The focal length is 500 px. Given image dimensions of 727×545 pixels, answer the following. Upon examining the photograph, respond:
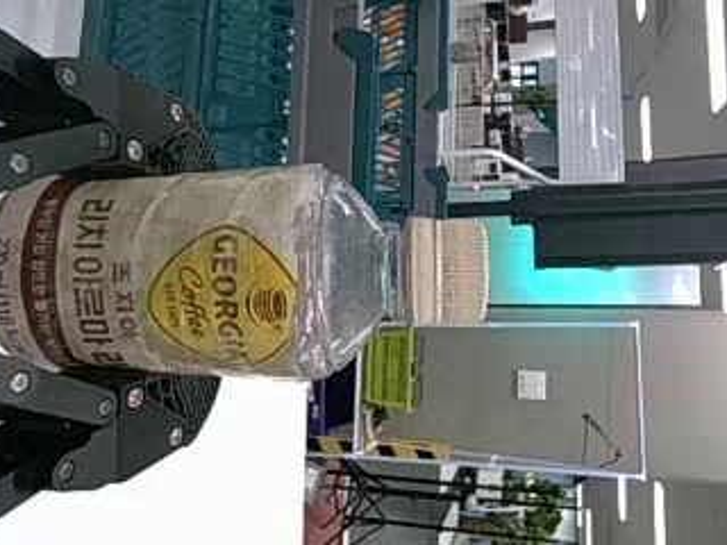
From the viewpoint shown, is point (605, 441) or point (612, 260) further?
point (605, 441)

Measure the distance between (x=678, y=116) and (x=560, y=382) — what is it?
395.9 cm

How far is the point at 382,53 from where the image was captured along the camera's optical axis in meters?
0.656

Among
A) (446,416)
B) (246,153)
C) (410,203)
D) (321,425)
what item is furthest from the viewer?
(446,416)

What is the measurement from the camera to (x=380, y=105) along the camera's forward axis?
25.29 inches

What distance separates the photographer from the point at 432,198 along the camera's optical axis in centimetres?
60.4

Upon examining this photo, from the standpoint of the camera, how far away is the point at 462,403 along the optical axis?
2.269m

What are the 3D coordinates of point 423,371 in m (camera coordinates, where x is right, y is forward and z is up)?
(0.290, 2.352, -0.473)

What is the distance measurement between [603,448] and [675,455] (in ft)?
0.919

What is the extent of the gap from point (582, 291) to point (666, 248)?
73.1cm

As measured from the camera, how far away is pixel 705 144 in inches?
162.87

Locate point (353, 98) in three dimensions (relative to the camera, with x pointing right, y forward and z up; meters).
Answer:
(-0.007, 0.330, 0.116)

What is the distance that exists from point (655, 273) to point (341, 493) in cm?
217.6

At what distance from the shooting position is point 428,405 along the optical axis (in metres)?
2.322

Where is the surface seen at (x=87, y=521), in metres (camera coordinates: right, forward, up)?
(-0.225, 0.416, -0.203)

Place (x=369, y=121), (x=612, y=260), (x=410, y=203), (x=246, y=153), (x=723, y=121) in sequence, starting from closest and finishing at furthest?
(x=369, y=121), (x=246, y=153), (x=410, y=203), (x=612, y=260), (x=723, y=121)

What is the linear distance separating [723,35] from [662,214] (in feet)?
12.381

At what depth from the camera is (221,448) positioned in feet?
1.940

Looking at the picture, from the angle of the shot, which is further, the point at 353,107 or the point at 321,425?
the point at 321,425

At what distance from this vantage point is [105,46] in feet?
1.350

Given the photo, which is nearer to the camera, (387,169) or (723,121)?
(387,169)

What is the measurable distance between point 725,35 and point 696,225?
376.5 centimetres

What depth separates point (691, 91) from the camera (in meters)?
4.428
